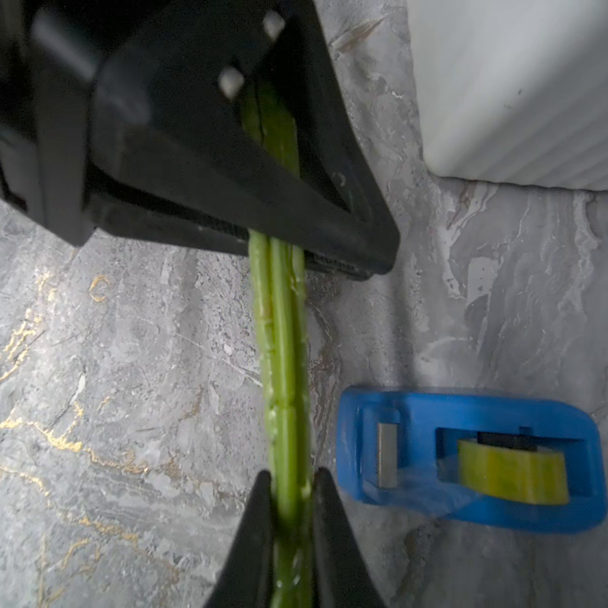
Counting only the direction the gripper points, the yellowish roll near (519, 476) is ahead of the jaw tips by 0.03 metres.
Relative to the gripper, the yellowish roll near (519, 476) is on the right.
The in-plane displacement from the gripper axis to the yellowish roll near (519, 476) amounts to 0.09 metres to the right and 0.04 metres down.
